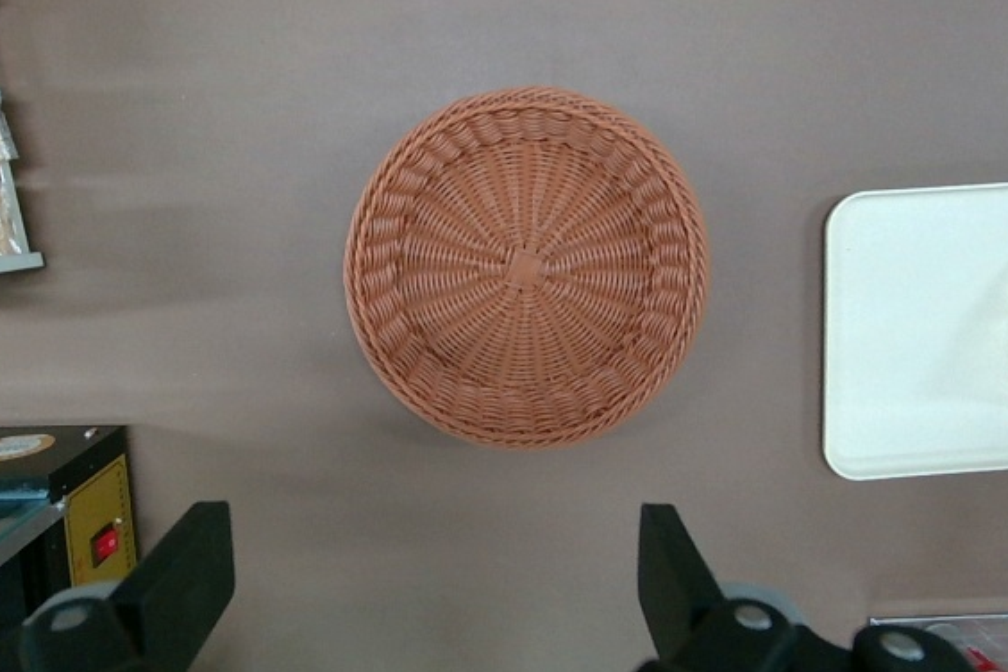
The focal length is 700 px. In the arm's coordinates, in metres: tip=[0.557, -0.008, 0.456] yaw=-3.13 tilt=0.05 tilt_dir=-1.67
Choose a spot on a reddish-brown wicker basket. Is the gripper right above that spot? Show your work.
Reddish-brown wicker basket: at (526, 254)
Where the gripper would land: (473, 294)
Offset right in the picture ≈ 0.046 m
Offset up in the picture ≈ 0.034 m
Picture right, in the arm's axes = (cos(yaw), sin(yaw)) = (cos(-3.13), sin(-3.13)) = (-1.000, -0.012)
Picture up, in the arm's axes = (-sin(yaw), cos(yaw)) = (0.012, -1.000)
Move = offset right × picture right + offset up × picture up = 0.046 × (-1.000, -0.012) + 0.034 × (0.012, -1.000) = (-0.046, -0.035) m
Target = tip + move = (0.557, -0.008) + (-0.046, -0.035) = (0.511, -0.043) m
Distance to move = √((-0.046)² + (-0.035)²) = 0.058 m
Lined up (within 0.02 m)? 0.058 ≥ 0.02, so no
